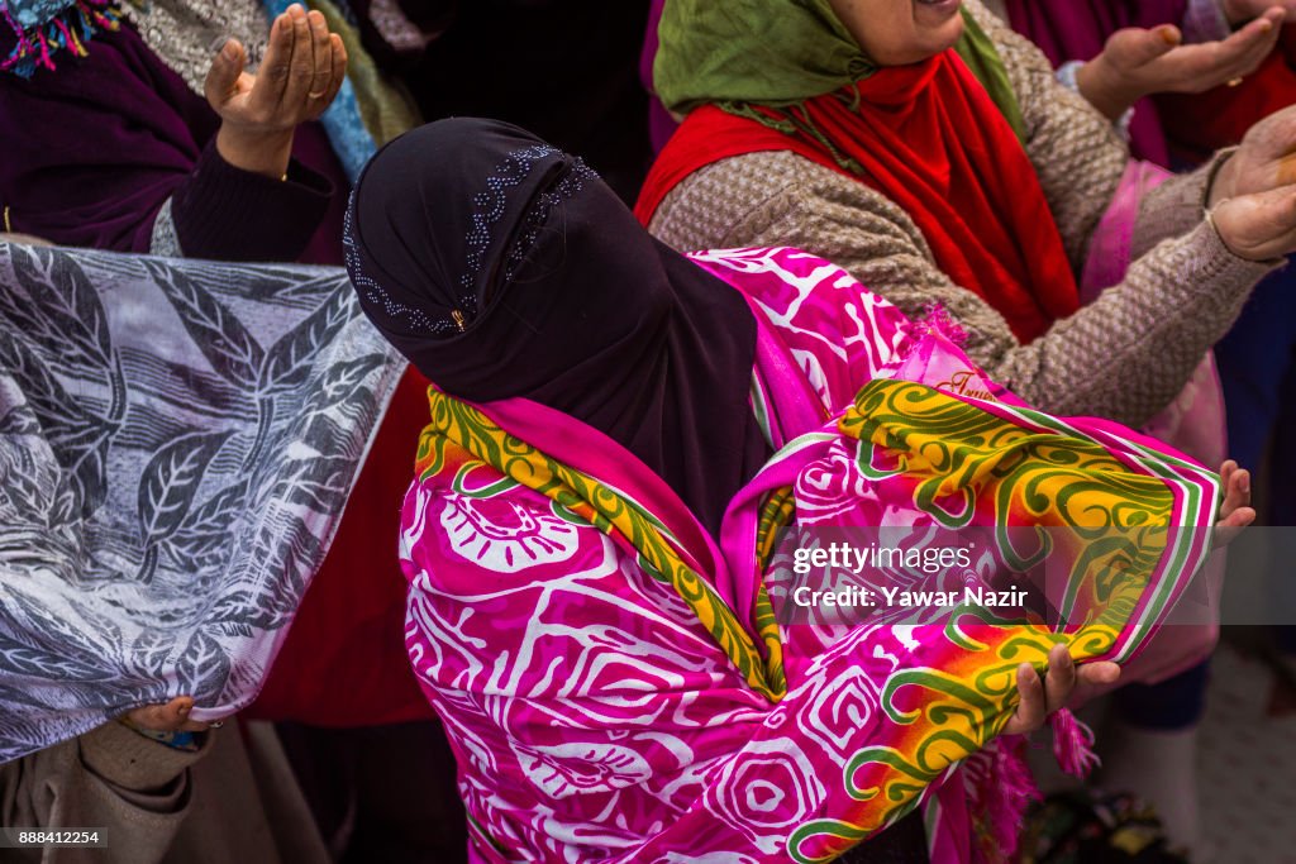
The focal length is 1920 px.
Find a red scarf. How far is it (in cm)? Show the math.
Pixel: (923, 175)
Endpoints: (697, 109), (1059, 237)
Size in the image = √((1059 - 697)² + (237 - 109)²) = 384 px
Real size ≈ 33.9 cm
Depth = focal length × real size / size in the image = 1920 × 33.9 / 384 = 169.5 cm
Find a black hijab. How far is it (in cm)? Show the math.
Pixel: (554, 302)
Endpoints: (368, 166), (765, 453)
Size in the image = √((765 - 368)² + (453 - 166)²) = 490 px
Real size ≈ 35.9 cm
Depth = focal length × real size / size in the image = 1920 × 35.9 / 490 = 140.7 cm
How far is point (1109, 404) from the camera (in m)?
1.584
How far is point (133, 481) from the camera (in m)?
1.583
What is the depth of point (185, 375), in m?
1.606
